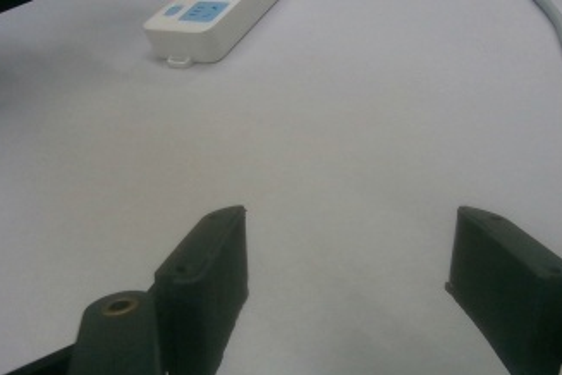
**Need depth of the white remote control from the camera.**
30 cm

